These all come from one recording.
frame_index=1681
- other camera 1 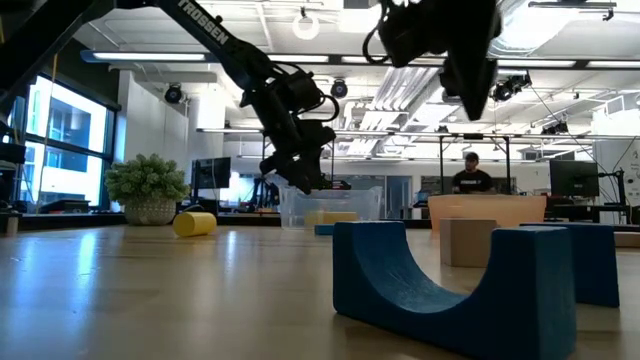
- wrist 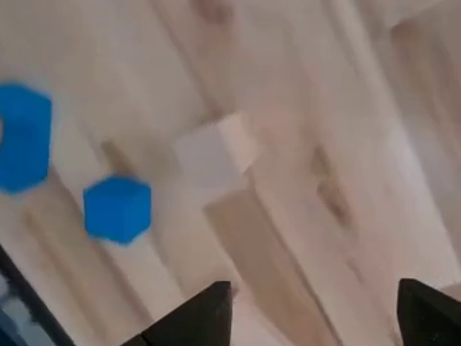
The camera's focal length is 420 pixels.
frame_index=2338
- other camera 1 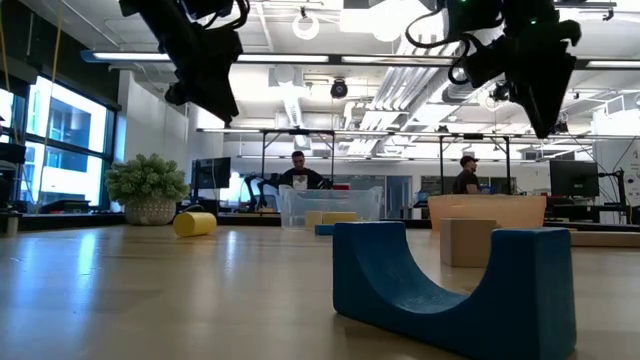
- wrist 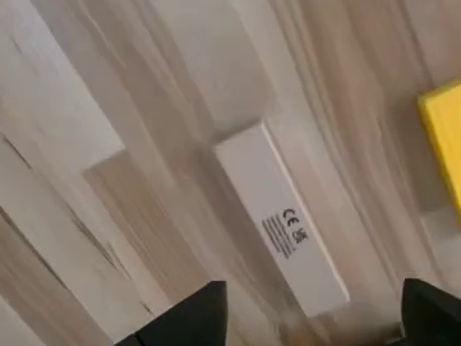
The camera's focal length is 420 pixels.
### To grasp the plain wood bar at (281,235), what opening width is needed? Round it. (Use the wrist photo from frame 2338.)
0.03 m.

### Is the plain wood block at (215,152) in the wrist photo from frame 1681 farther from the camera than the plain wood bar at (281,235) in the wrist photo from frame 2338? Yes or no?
No.

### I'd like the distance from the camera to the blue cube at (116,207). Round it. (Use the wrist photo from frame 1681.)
0.25 m.

